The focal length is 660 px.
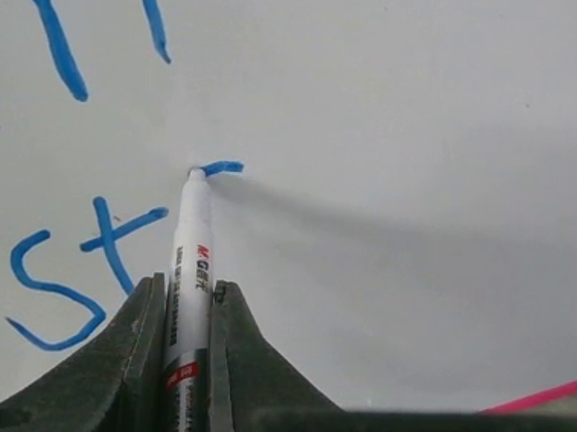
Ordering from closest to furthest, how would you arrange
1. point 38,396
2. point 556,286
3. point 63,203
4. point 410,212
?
point 38,396 → point 63,203 → point 410,212 → point 556,286

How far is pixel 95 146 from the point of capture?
0.577 ft

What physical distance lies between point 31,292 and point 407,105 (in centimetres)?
12.7

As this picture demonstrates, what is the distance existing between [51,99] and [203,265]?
6.5cm

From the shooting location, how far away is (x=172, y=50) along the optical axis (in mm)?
165

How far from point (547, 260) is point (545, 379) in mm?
62

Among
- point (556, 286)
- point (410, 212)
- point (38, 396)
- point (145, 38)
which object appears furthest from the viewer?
point (556, 286)

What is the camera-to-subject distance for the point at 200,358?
0.309 feet

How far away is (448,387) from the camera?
0.259 m

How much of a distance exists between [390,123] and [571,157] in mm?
59

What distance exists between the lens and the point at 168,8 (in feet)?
0.520

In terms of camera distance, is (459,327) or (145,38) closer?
(145,38)

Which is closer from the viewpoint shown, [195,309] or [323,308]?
[195,309]

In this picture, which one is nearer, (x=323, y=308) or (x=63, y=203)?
(x=63, y=203)

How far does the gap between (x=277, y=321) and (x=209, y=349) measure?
12.9cm

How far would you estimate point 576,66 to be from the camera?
188 millimetres

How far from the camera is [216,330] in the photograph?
0.342 ft

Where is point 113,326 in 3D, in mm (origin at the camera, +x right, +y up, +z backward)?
(-29, -18, -106)

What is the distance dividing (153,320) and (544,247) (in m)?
0.157

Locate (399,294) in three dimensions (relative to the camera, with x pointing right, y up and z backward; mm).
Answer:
(36, -26, -226)

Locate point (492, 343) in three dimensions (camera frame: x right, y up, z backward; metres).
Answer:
(0.073, -0.046, -0.248)

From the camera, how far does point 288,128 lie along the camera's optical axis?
0.183 m

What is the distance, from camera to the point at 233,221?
0.199 metres
